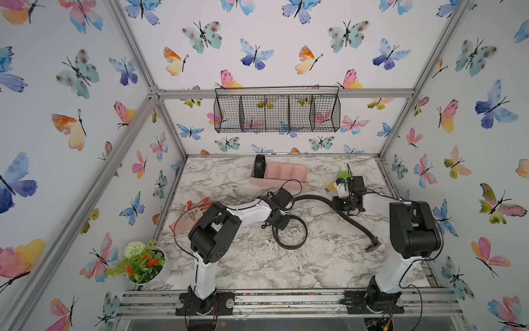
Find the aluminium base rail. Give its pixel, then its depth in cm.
(314, 303), 76.6 cm
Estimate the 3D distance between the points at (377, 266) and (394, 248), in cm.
36.5
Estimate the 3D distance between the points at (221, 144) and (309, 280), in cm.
85.0
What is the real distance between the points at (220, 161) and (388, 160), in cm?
98.6
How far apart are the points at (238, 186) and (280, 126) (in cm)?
38.9
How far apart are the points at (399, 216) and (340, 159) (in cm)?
73.2
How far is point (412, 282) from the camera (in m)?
0.81
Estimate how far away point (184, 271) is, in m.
0.83
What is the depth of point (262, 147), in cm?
126.4
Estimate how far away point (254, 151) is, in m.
1.26
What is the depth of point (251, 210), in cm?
60.9
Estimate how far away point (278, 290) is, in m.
0.79
